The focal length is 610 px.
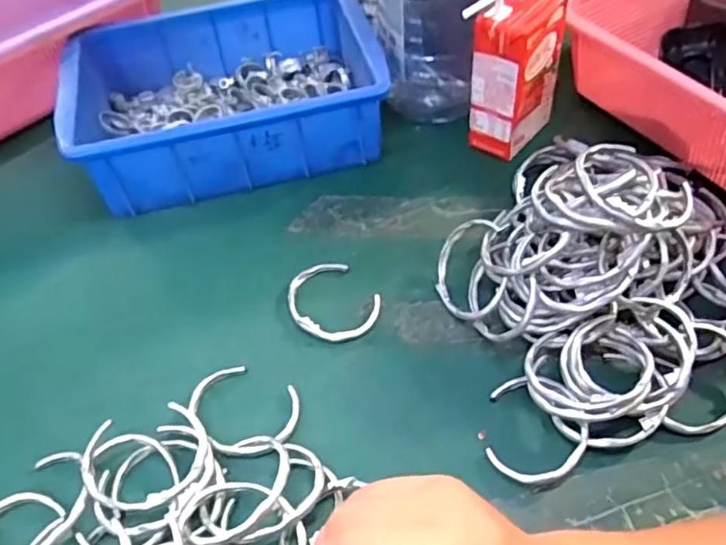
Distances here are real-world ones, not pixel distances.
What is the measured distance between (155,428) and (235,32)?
1.218 ft

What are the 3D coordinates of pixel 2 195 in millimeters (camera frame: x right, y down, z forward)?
(-297, -63, 516)

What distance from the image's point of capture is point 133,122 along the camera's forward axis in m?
0.548

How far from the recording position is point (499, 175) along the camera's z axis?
18.98 inches

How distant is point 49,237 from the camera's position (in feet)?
1.581

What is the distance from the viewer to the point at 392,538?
0.611ft

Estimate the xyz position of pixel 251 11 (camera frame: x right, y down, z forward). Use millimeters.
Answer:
(-98, -230, 558)

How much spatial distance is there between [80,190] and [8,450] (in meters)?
0.225

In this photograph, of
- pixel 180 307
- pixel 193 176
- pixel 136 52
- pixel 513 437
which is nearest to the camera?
pixel 513 437

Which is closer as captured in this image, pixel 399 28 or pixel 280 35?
pixel 399 28

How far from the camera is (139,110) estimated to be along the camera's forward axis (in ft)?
1.864

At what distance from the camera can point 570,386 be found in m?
0.350

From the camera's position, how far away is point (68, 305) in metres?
0.438

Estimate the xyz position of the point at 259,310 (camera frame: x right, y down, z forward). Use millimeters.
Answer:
(-71, 26, 421)

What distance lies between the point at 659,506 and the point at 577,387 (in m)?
0.074

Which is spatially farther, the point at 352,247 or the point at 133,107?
the point at 133,107

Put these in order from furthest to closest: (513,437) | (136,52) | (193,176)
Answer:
(136,52), (193,176), (513,437)

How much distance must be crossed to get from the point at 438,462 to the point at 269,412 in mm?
105

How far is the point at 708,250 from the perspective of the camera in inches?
14.93

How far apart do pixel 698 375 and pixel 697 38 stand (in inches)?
11.70

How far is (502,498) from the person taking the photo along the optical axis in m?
0.325

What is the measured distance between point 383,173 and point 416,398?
209 millimetres

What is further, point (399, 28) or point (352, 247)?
point (399, 28)
